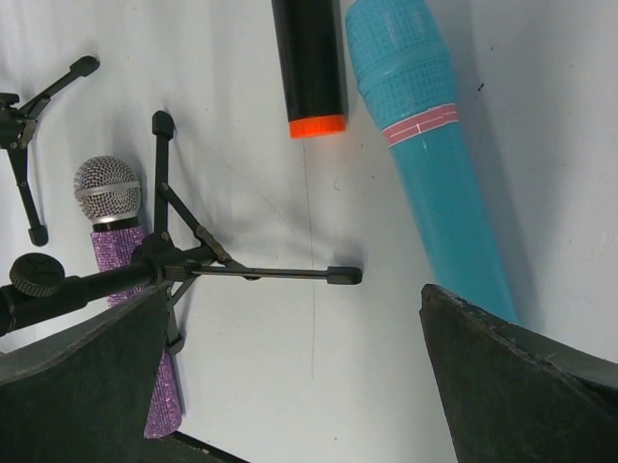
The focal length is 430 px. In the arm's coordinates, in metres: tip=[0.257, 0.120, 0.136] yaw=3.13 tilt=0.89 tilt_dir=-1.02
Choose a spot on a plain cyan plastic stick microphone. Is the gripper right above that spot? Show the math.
Plain cyan plastic stick microphone: pixel (397, 47)
Where the gripper would land: (412, 243)
Error right in the picture ≈ 0.004 m
Error up in the picture ≈ 0.096 m
Picture right, in the arm's axes = (cos(yaw), sin(yaw)) = (cos(3.13), sin(3.13)) = (-1.000, 0.012)
Picture up, in the arm's axes = (-sin(yaw), cos(yaw)) = (-0.012, -1.000)
Move = error right × picture right + error up × picture up = 0.004 × (-1.000, 0.012) + 0.096 × (-0.012, -1.000) = (-0.005, -0.096) m
New position = tip + move = (0.257, 0.120) + (-0.005, -0.096) = (0.252, 0.024) m
Length of the move = √((-0.005)² + (-0.096)²) = 0.096 m
Lined up (within 0.02 m)? 0.096 ≥ 0.02, so no
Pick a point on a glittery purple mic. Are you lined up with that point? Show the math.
Glittery purple mic: pixel (115, 242)
Where the gripper would land: (412, 243)
Error right in the picture ≈ -0.231 m
Error up in the picture ≈ -0.016 m
Picture right, in the arm's axes = (cos(yaw), sin(yaw)) = (cos(3.13), sin(3.13)) = (-1.000, 0.012)
Picture up, in the arm's axes = (-sin(yaw), cos(yaw)) = (-0.012, -1.000)
Move = error right × picture right + error up × picture up = -0.231 × (-1.000, 0.012) + (-0.016) × (-0.012, -1.000) = (0.231, 0.013) m
New position = tip + move = (0.257, 0.120) + (0.231, 0.013) = (0.488, 0.133) m
Length of the move = √(0.231² + 0.013²) = 0.231 m
Lined up (within 0.02 m)? 0.231 ≥ 0.02, so no
